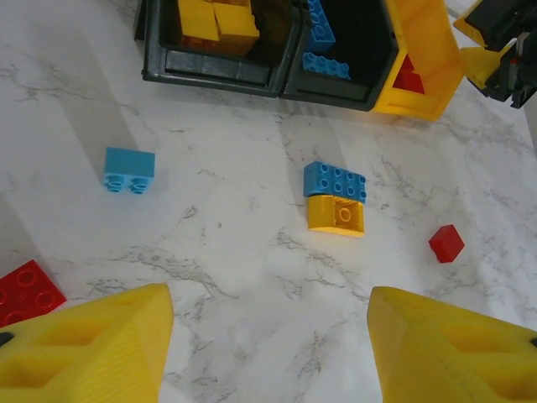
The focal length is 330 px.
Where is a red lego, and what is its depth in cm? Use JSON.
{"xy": [446, 243], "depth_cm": 38.6}
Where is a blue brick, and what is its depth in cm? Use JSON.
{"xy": [129, 168], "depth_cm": 22.0}
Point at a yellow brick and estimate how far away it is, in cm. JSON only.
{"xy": [332, 214], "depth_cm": 30.6}
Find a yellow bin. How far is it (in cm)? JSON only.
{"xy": [424, 34], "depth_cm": 41.5}
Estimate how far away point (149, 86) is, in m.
0.277
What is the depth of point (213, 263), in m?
0.263
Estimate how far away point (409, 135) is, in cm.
43.4
